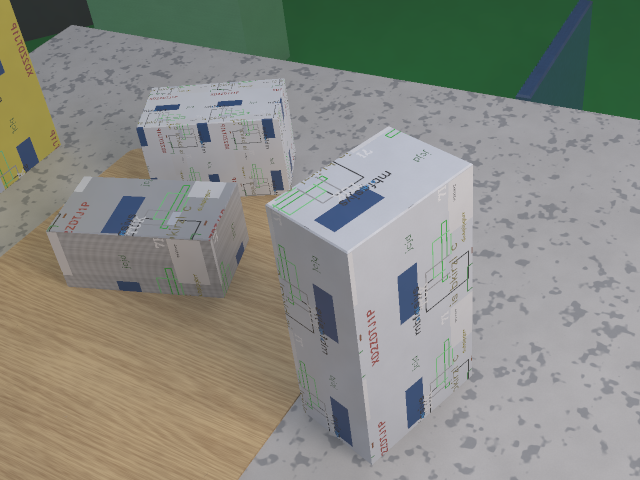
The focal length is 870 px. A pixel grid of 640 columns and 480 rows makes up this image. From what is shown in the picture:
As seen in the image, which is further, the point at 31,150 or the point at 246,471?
the point at 31,150

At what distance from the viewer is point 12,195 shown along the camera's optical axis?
0.782m

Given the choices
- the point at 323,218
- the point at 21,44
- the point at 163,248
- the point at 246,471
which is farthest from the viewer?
the point at 21,44

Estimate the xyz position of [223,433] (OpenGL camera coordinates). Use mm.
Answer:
(-61, -122, -547)

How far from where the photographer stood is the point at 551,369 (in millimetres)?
560

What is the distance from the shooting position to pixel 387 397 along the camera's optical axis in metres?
0.497

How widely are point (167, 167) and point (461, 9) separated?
7.583 feet

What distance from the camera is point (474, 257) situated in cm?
65.1

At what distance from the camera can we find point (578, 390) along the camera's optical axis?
1.787 feet

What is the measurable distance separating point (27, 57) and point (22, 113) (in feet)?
0.165

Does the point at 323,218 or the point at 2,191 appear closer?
the point at 323,218

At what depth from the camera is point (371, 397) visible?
48.4 cm

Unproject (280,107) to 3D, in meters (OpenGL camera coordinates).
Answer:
(-0.032, 0.107, -0.703)

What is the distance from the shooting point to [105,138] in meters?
0.840

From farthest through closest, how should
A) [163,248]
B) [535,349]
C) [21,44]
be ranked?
[21,44] > [163,248] > [535,349]

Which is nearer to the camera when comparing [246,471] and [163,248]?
[246,471]

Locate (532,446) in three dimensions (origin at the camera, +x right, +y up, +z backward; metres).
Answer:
(0.127, -0.123, -0.516)

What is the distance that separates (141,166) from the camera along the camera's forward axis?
2.599 feet

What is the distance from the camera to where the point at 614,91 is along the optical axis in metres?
2.364

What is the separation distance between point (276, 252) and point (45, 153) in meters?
0.437

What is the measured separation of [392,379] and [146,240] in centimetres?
22.4

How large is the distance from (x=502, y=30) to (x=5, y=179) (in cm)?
218.2

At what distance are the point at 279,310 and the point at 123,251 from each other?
0.122 m
